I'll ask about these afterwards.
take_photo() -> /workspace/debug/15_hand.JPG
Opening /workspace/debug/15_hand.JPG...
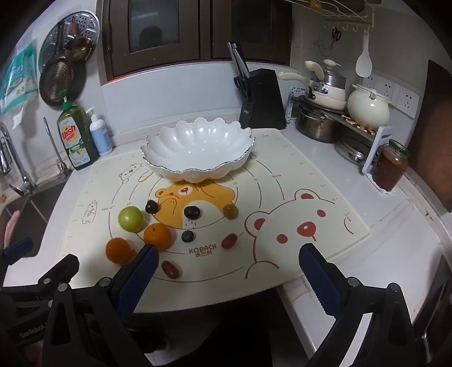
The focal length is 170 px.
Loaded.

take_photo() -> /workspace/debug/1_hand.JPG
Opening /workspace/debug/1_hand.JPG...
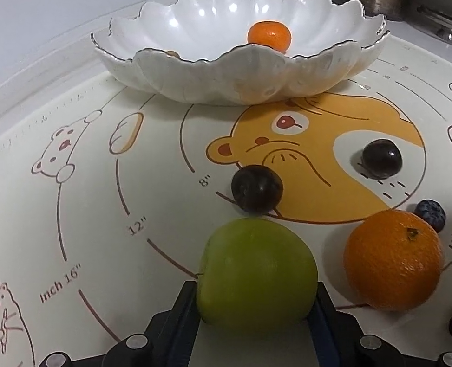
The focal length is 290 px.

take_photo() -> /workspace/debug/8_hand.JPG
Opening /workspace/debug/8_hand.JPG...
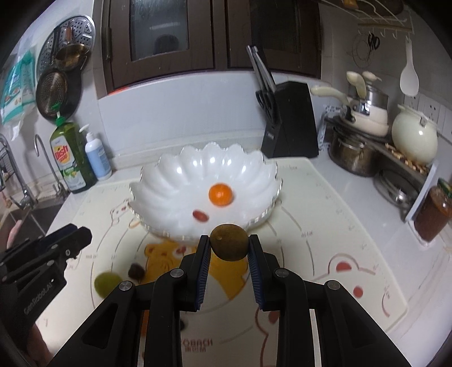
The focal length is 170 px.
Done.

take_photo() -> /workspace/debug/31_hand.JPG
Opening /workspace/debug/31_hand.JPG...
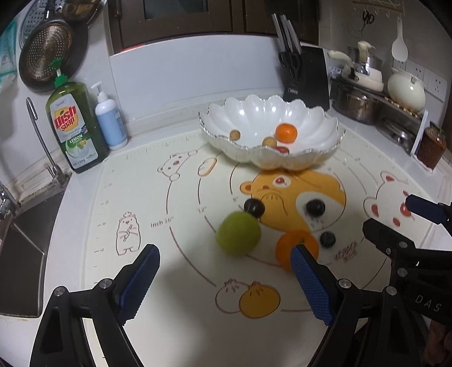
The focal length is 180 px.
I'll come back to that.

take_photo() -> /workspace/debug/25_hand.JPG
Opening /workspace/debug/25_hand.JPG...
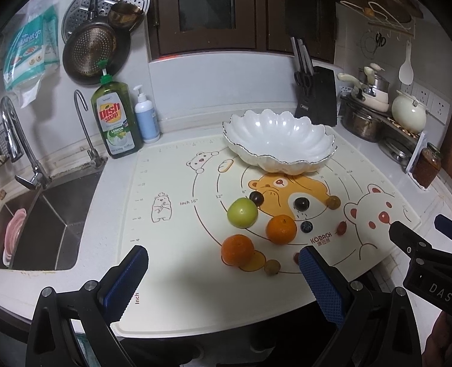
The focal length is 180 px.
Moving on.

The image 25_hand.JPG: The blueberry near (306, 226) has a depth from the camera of 275 mm.
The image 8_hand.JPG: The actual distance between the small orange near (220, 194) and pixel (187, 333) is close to 236 mm.
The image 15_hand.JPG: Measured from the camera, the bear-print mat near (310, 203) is 344 mm away.
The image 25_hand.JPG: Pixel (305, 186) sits 368 mm from the camera.
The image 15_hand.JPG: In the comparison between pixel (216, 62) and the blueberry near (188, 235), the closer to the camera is the blueberry near (188, 235).
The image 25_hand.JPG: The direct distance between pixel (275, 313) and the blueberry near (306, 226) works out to 148 mm.
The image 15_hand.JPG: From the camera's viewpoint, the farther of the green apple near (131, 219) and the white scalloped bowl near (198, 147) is the white scalloped bowl.
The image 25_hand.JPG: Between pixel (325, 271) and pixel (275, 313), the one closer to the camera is pixel (325, 271).
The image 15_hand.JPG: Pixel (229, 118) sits 642 mm from the camera.
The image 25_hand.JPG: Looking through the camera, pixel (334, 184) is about 372 mm away.
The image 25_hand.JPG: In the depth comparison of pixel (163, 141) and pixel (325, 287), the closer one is pixel (325, 287).
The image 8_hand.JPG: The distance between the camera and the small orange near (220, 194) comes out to 317 mm.
